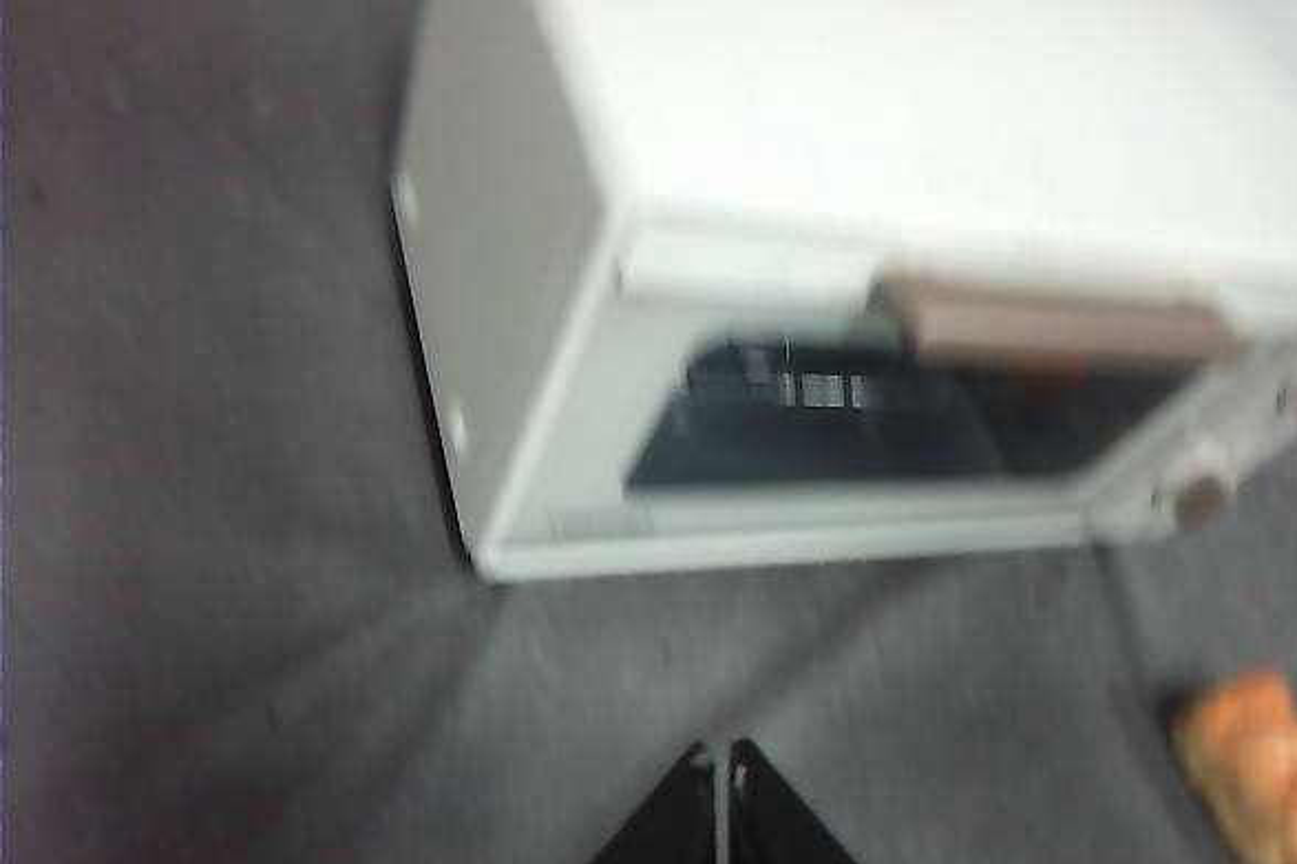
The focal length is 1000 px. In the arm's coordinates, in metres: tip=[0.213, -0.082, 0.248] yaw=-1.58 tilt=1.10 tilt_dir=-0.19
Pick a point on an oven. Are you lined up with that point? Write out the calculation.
Oven: pixel (884, 290)
Going straight down, the gripper lands: below the picture
Gap right in the picture: about 0.059 m
Gap up in the picture: about 0.173 m
Picture right, in the arm's axes = (cos(yaw), sin(yaw)) = (cos(-1.58), sin(-1.58)) = (-0.009, -1.000)
Picture up, in the arm's axes = (-sin(yaw), cos(yaw)) = (1.000, -0.009)
Move = gap right * picture right + gap up * picture up = 0.059 * (-0.009, -1.000) + 0.173 * (1.000, -0.009) = (0.172, -0.061) m
New position = tip + move = (0.213, -0.082) + (0.172, -0.061) = (0.385, -0.143) m
Distance to move = sqrt(0.172^2 + (-0.061)^2) = 0.182 m
Lined up (within 0.02 m)? 0.182 >= 0.02, so no
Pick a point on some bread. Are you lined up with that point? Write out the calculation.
Bread: pixel (1287, 798)
Going straight down, the gripper lands: below the picture
Gap right in the picture: about 0.324 m
Gap up in the picture: about 0.137 m
Picture right, in the arm's axes = (cos(yaw), sin(yaw)) = (cos(-1.58), sin(-1.58)) = (-0.009, -1.000)
Picture up, in the arm's axes = (-sin(yaw), cos(yaw)) = (1.000, -0.009)
Move = gap right * picture right + gap up * picture up = 0.324 * (-0.009, -1.000) + 0.137 * (1.000, -0.009) = (0.134, -0.325) m
New position = tip + move = (0.213, -0.082) + (0.134, -0.325) = (0.347, -0.407) m
Distance to move = sqrt(0.134^2 + (-0.325)^2) = 0.352 m
Lined up (within 0.02 m)? 0.352 >= 0.02, so no
